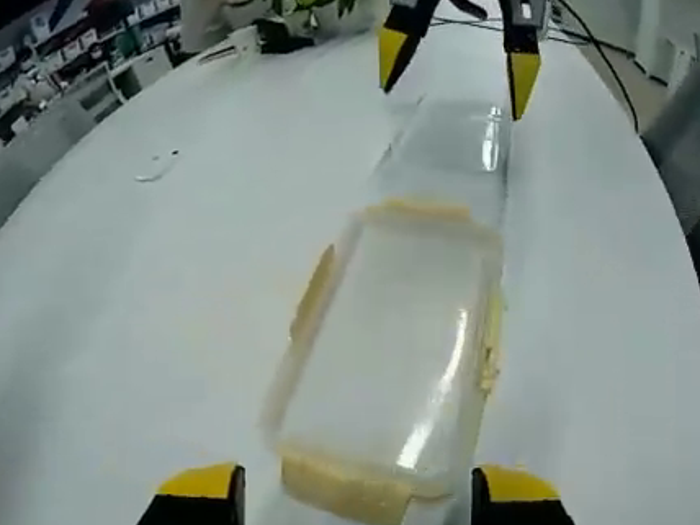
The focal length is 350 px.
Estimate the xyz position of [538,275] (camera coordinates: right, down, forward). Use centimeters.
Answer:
(12.3, 0.5, 20.2)

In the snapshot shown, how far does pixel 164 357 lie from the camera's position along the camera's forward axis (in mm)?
205

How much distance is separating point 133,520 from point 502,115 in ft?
1.620

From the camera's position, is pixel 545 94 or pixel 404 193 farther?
pixel 545 94

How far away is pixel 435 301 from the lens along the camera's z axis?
20.0 centimetres

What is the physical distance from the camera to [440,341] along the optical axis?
7.23 inches

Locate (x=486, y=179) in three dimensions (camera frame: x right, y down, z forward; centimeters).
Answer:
(11.3, -7.3, 27.1)

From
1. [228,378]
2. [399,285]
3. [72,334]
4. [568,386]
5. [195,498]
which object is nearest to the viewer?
[195,498]

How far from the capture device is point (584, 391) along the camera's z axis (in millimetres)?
149

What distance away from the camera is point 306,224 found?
26.3 centimetres

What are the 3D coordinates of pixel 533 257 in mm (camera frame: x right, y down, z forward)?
(124, -7, 212)

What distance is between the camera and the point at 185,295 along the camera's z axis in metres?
0.237

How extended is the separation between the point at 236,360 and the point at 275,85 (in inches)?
18.54

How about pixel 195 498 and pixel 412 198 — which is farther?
pixel 412 198

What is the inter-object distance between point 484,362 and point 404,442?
59 mm

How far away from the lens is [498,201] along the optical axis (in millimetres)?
251

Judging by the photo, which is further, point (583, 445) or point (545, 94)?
point (545, 94)

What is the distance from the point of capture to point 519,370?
16.5 centimetres

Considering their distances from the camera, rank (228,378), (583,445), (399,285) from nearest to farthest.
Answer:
1. (583,445)
2. (228,378)
3. (399,285)

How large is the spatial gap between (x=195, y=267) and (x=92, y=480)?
0.182 meters

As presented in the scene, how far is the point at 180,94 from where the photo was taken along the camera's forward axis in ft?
2.086

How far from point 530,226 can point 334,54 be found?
1.772ft

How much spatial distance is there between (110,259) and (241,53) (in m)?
0.625
